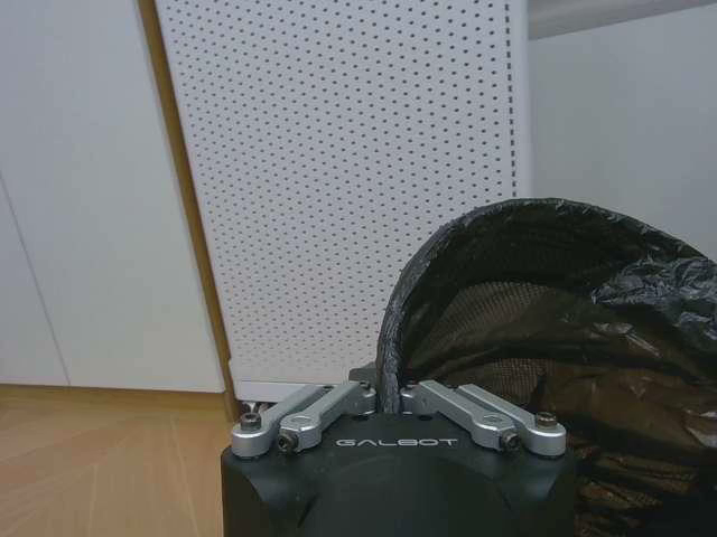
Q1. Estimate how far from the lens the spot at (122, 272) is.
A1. approx. 85.3 centimeters

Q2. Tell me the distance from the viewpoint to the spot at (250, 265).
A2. approx. 78.2 centimeters

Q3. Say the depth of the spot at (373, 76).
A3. approx. 63.0 centimeters

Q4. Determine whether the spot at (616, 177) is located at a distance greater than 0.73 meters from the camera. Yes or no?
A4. yes

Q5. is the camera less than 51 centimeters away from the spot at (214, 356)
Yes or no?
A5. no

